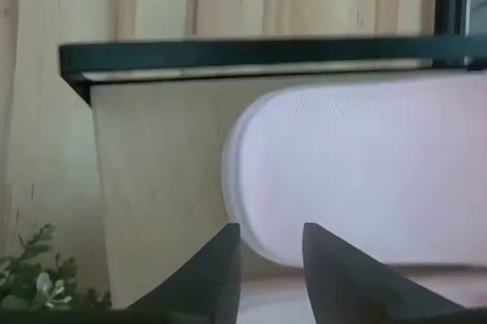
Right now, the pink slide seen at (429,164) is 3.2 in from the gripper tips.
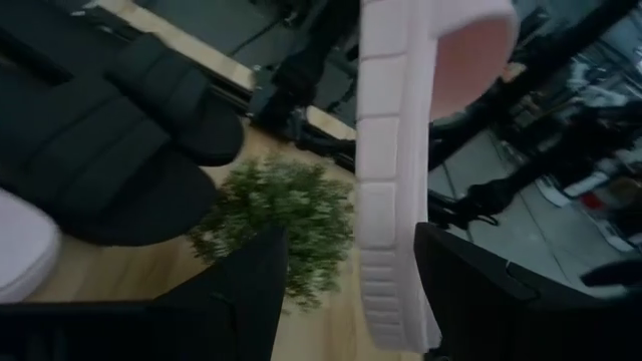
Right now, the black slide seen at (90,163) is 8.5 in from the gripper tips.
